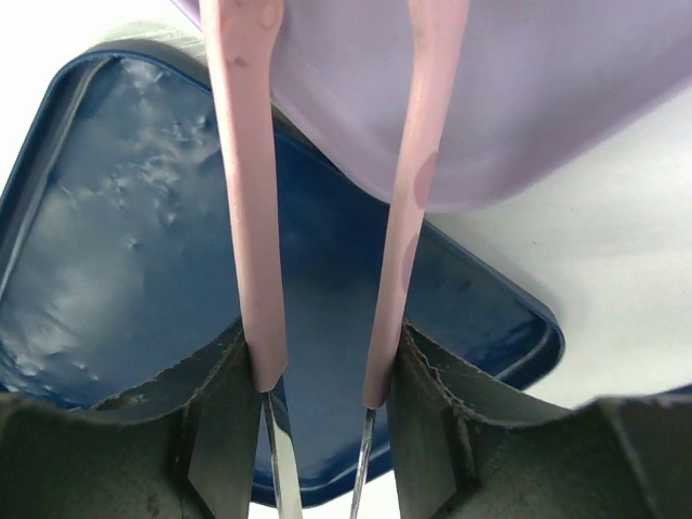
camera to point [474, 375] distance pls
90 mm.
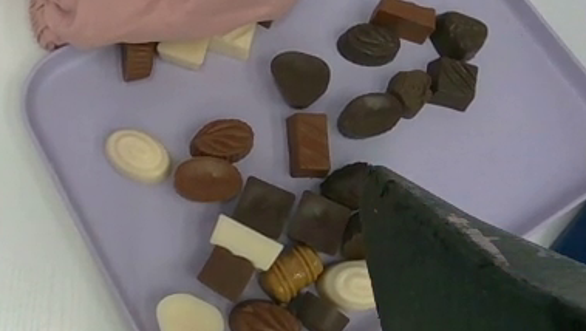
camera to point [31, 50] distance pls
370 mm.
